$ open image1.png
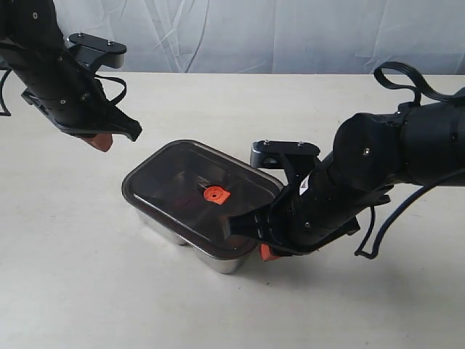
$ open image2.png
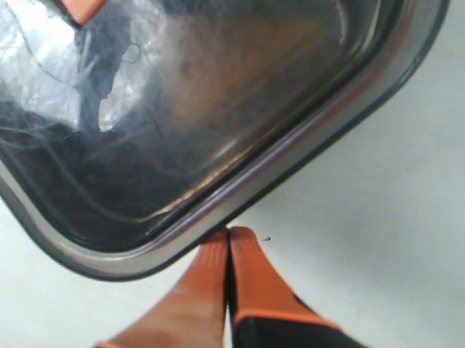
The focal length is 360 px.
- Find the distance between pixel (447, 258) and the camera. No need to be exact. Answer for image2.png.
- 6 inches.
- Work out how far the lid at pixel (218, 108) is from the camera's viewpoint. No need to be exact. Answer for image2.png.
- 7 inches.
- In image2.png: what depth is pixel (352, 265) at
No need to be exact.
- 7 inches.
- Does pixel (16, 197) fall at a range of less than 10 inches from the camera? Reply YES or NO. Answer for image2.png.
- YES.
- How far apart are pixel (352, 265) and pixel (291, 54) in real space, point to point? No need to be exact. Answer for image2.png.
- 4 inches.
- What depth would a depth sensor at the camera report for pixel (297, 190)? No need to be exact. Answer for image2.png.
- 7 inches.
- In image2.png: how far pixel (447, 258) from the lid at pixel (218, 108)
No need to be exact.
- 5 inches.
